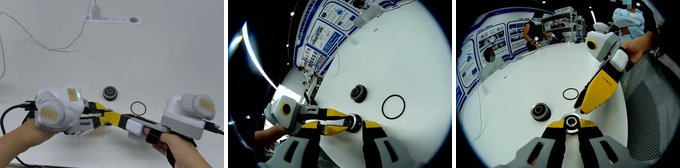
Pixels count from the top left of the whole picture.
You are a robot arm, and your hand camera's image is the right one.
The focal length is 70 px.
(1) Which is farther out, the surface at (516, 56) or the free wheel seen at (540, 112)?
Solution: The surface at (516, 56), it's more distant.
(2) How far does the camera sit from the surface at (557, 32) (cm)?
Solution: About 225.1 cm.
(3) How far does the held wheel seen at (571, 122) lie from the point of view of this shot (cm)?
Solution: 12.2 cm or so.
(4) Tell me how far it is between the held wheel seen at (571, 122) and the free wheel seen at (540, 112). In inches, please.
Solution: Straight line: 2.5 in.
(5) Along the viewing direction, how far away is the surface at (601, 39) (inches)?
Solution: It's about 4.6 in away.
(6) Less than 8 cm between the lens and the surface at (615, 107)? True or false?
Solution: false
